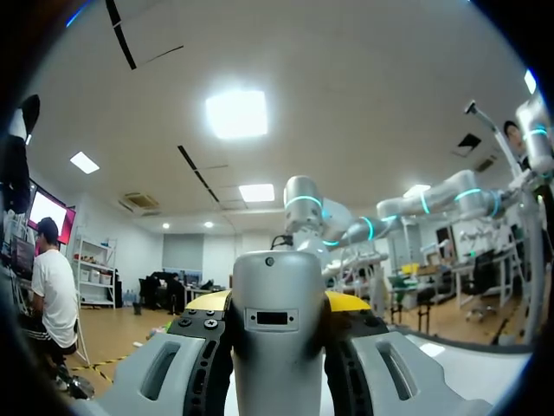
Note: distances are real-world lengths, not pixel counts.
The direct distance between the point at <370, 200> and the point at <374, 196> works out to 20 cm.
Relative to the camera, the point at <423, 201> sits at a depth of 59 cm.
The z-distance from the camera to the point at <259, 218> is 446 cm.
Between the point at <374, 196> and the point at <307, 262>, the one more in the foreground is the point at <307, 262>.
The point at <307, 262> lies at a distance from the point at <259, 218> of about 441 cm.
